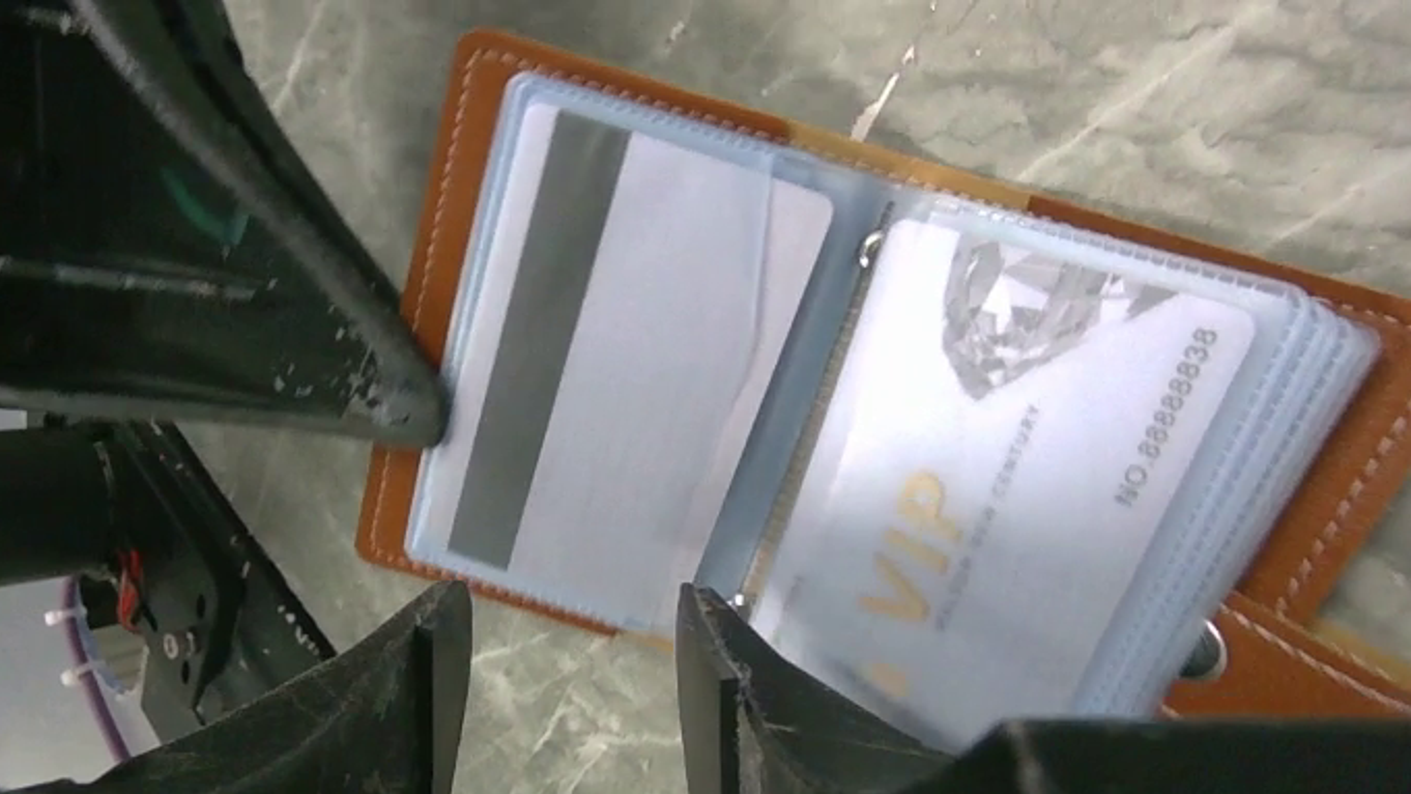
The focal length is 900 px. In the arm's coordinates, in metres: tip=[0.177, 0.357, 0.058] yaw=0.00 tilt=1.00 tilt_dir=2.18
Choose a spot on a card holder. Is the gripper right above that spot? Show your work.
Card holder: at (1343, 496)
Going straight down, the gripper lands at: (664, 583)
Offset right in the image: about 0.097 m
Offset up in the image: about 0.022 m
Image right, in the arm's axes = (cos(yaw), sin(yaw)) = (cos(0.00), sin(0.00)) = (1.000, 0.000)
Image up, in the arm's axes = (-sin(yaw), cos(yaw)) = (0.000, 1.000)
Move = offset right * image right + offset up * image up = 0.097 * (1.000, 0.000) + 0.022 * (0.000, 1.000) = (0.097, 0.022) m
Target = tip + move = (0.177, 0.357) + (0.097, 0.022) = (0.274, 0.379) m
Length of the move = sqrt(0.097^2 + 0.022^2) = 0.099 m
Lined up (within 0.02 m)? 0.099 >= 0.02, so no
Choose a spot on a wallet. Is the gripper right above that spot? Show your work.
Wallet: at (1296, 674)
Going straight down, the gripper lands at: (664, 583)
Offset right in the image: about 0.093 m
Offset up in the image: about -0.002 m
Image right, in the arm's axes = (cos(yaw), sin(yaw)) = (cos(0.00), sin(0.00)) = (1.000, 0.000)
Image up, in the arm's axes = (-sin(yaw), cos(yaw)) = (0.000, 1.000)
Move = offset right * image right + offset up * image up = 0.093 * (1.000, 0.000) + (-0.002) * (0.000, 1.000) = (0.093, -0.002) m
Target = tip + move = (0.177, 0.357) + (0.093, -0.002) = (0.270, 0.355) m
Length of the move = sqrt(0.093^2 + (-0.002)^2) = 0.093 m
Lined up (within 0.02 m)? 0.093 >= 0.02, so no
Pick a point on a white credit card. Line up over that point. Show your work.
White credit card: at (1039, 372)
Going straight down, the gripper lands at: (664, 583)
Offset right in the image: about 0.062 m
Offset up in the image: about 0.038 m
Image right, in the arm's axes = (cos(yaw), sin(yaw)) = (cos(0.00), sin(0.00)) = (1.000, 0.000)
Image up, in the arm's axes = (-sin(yaw), cos(yaw)) = (0.000, 1.000)
Move = offset right * image right + offset up * image up = 0.062 * (1.000, 0.000) + 0.038 * (0.000, 1.000) = (0.062, 0.038) m
Target = tip + move = (0.177, 0.357) + (0.062, 0.038) = (0.239, 0.395) m
Length of the move = sqrt(0.062^2 + 0.038^2) = 0.073 m
Lined up to begin with (within 0.02 m)? 0.073 >= 0.02, so no
